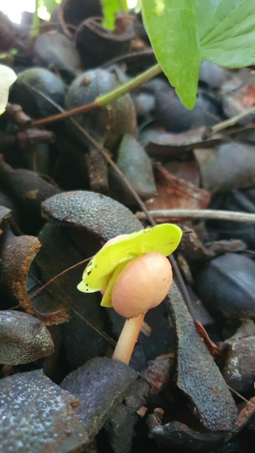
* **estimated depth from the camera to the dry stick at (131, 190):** 16.4 cm
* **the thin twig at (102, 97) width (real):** 0.4 cm
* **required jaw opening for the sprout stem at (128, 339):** 0.4 cm
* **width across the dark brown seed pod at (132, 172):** 1.5 cm
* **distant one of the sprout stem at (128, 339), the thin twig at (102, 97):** the thin twig
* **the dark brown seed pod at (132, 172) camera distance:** 17.1 cm
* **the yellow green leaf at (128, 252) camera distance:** 11.4 cm
